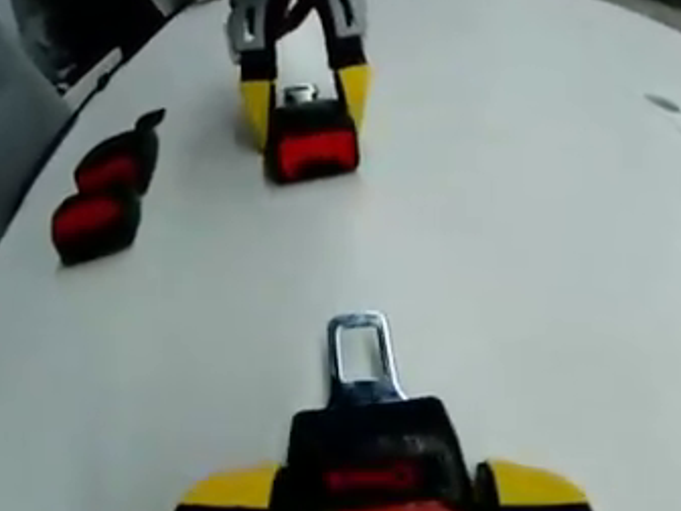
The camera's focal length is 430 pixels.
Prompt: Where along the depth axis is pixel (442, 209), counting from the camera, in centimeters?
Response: 21.5 cm

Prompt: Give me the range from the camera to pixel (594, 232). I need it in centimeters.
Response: 19.3 cm

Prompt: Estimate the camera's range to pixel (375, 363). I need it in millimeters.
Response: 152 mm

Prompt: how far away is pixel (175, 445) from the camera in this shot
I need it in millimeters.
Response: 134 mm

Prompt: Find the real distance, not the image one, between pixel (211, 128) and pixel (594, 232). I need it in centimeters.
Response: 28.3 cm

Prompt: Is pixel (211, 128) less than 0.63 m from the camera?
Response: yep

